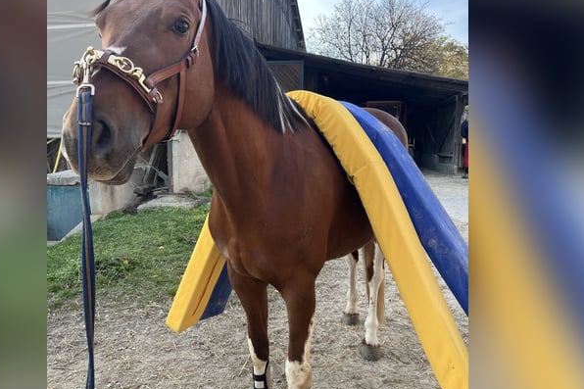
[request] Say the depth of the leather halter at (143, 80).
[reply] 43.4 in.
